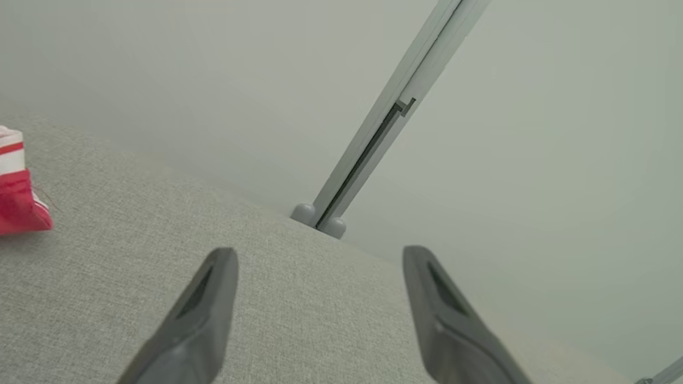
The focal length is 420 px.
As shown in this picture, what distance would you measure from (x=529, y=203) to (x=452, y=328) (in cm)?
83.7

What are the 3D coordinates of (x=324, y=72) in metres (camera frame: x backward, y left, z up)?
(-0.694, 0.028, 0.192)

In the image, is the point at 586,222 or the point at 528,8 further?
the point at 586,222

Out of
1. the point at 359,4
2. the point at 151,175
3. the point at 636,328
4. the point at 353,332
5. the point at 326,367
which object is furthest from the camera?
the point at 636,328

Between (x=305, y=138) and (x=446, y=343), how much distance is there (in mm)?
682

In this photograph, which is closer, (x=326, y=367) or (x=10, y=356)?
(x=10, y=356)

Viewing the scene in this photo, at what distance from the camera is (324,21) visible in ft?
2.16

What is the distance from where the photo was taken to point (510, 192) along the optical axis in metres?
0.82

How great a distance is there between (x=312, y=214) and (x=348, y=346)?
1.673 feet

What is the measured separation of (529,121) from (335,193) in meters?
0.37

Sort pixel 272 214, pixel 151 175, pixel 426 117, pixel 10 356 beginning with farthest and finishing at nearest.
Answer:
pixel 426 117 > pixel 272 214 > pixel 151 175 > pixel 10 356

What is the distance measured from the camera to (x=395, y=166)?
2.564ft

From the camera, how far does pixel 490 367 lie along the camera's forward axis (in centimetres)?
6.9

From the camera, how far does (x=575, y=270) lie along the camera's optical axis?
926 millimetres

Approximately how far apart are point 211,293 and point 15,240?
0.22m

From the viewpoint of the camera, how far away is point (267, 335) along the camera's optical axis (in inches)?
10.91

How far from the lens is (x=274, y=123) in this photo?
723mm

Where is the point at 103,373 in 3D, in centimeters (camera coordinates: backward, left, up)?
(-19.7, 12.0, -9.1)

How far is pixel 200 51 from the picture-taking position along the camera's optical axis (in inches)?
25.90

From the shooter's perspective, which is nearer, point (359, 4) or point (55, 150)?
point (55, 150)

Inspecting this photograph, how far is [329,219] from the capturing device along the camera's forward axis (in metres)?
0.82

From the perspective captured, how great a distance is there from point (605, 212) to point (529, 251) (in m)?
0.17

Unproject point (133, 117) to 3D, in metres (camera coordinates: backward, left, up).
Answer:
(-0.694, 0.346, 0.123)
